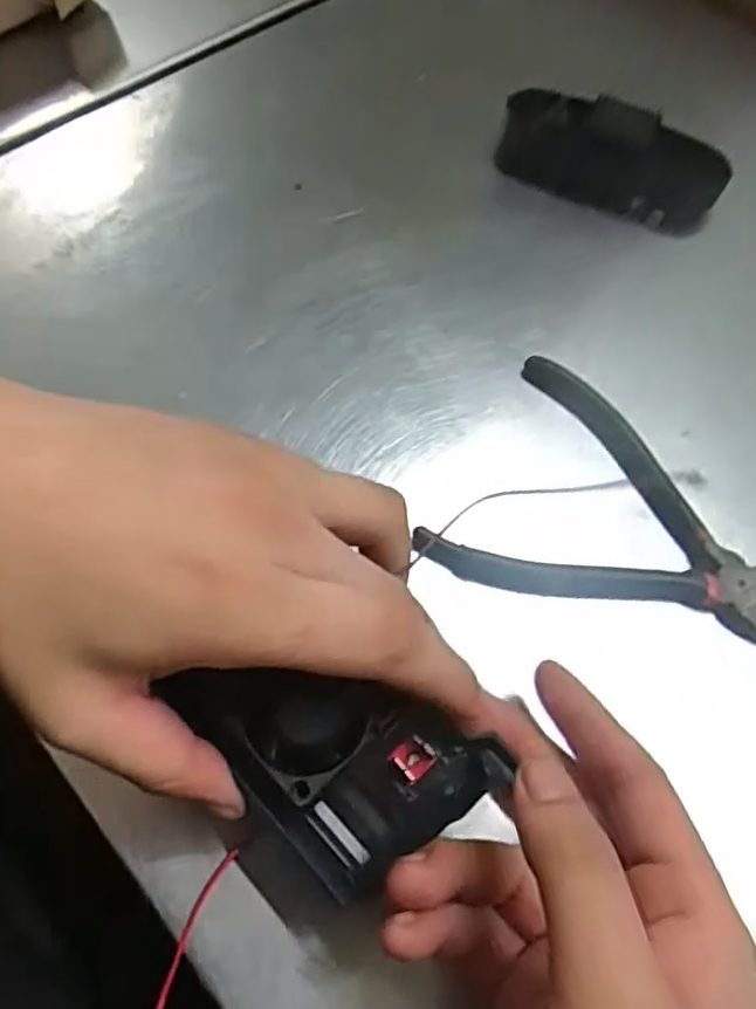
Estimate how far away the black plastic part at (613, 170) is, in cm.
37.2
